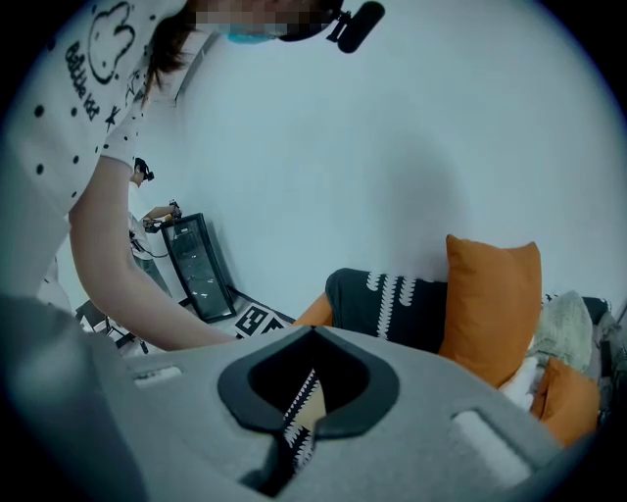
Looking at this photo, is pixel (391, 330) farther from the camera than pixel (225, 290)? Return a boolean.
false
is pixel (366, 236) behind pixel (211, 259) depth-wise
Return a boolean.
false
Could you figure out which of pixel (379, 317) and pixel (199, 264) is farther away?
pixel (199, 264)
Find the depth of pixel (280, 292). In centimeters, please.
97 cm
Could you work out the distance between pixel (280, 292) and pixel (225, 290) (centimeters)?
60 cm
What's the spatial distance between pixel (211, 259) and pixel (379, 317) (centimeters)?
126 cm
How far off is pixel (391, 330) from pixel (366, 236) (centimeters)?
38 cm
